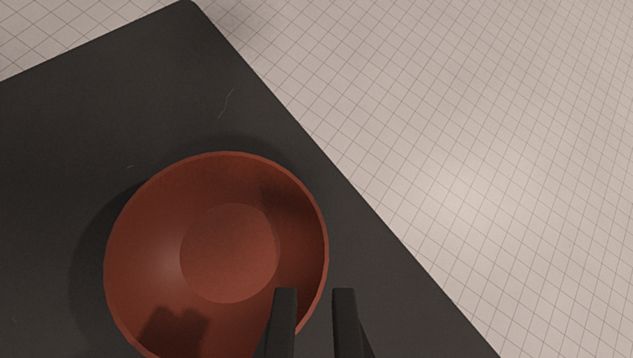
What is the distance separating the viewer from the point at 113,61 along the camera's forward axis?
22.4 centimetres

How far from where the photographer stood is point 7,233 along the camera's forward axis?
182mm

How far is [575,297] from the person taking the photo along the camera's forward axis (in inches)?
9.87

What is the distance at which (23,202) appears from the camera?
0.19 metres

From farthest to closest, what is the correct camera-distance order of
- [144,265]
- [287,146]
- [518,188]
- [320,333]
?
[518,188] > [287,146] > [320,333] > [144,265]

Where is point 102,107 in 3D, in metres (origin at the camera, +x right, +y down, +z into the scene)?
(-0.173, -0.058, 0.213)

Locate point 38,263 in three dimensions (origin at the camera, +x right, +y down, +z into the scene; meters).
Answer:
(-0.190, 0.058, 0.181)

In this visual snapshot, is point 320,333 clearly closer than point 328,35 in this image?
Yes

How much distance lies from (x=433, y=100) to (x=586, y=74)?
8.84 inches

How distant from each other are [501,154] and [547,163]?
0.06m

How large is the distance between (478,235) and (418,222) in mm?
62

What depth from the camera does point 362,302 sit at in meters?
0.21

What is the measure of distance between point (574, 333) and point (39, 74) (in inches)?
20.09

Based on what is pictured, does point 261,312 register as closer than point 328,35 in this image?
Yes

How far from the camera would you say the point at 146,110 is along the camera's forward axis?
0.22 m

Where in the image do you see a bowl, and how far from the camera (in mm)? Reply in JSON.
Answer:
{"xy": [213, 256], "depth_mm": 197}

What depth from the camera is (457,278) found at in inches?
9.21

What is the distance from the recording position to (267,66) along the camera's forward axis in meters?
0.25
